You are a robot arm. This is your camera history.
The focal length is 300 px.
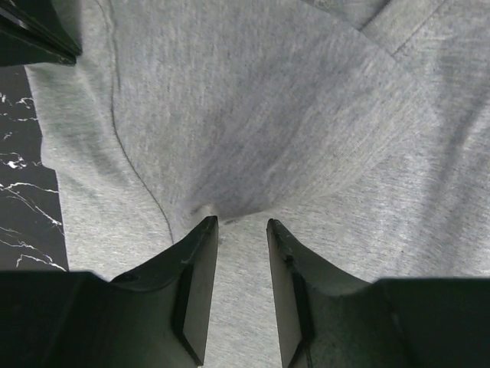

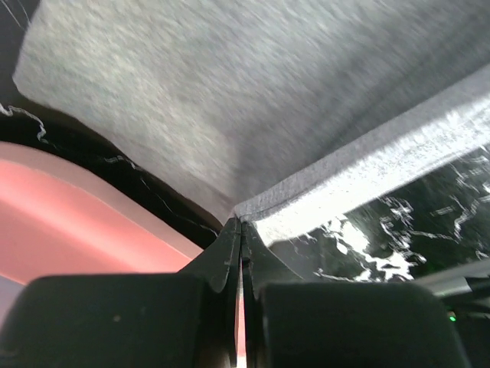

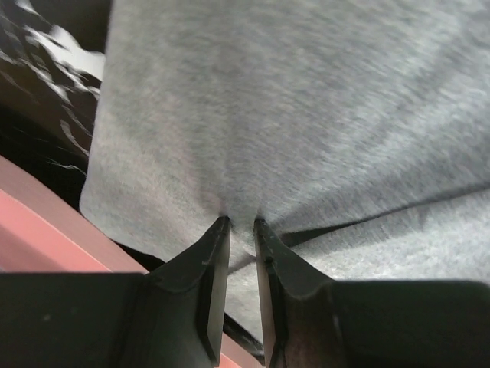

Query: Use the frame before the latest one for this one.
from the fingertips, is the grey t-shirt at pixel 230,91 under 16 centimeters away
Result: Yes.
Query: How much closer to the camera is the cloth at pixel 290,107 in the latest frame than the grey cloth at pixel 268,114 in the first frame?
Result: 5.1 centimeters.
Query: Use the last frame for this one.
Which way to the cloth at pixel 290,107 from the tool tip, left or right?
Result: Right.
